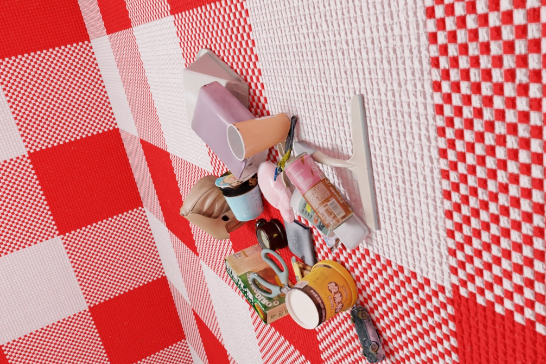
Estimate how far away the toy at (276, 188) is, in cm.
115.4
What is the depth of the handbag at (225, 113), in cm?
117.3
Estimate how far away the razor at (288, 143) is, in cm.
103.7
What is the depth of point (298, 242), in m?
1.180
